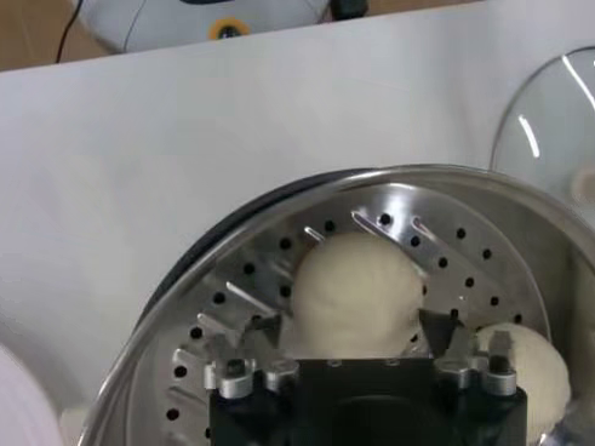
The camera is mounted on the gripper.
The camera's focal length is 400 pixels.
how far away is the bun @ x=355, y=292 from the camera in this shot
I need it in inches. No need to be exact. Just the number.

9

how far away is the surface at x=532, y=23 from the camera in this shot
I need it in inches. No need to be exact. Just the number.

16

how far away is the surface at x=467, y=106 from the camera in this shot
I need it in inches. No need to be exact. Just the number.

16

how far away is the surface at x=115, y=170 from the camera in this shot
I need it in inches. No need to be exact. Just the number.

14

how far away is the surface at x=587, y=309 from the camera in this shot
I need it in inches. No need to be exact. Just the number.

9

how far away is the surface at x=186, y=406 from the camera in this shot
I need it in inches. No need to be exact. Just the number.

9

